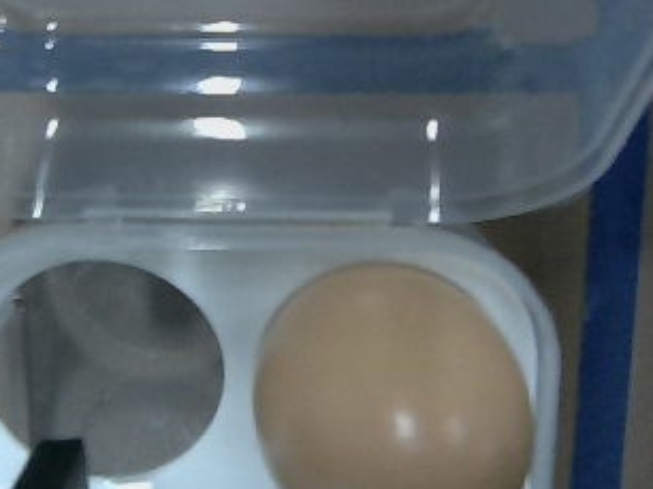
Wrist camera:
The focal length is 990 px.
[request] Let me know the depth of point column 444, row 244. I need it in cm. Roughly is fine.
[reply] 15 cm.
[request] Say the depth of point column 370, row 466. I need it in cm. Roughly is fine.
[reply] 14 cm.
[request] Find the depth of point column 291, row 470. I need it in cm. Roughly is fine.
[reply] 15 cm.
